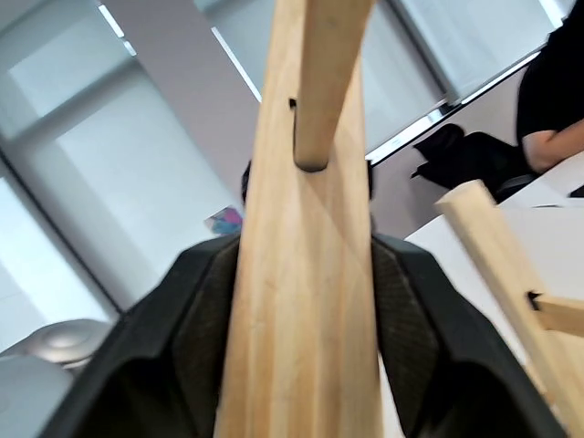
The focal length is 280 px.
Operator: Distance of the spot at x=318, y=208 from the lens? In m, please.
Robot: Approx. 0.09 metres.
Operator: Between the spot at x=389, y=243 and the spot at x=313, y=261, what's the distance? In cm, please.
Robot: Approx. 2 centimetres.
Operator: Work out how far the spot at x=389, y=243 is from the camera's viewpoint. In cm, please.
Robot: Approx. 8 centimetres.
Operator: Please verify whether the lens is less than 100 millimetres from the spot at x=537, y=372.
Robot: No.
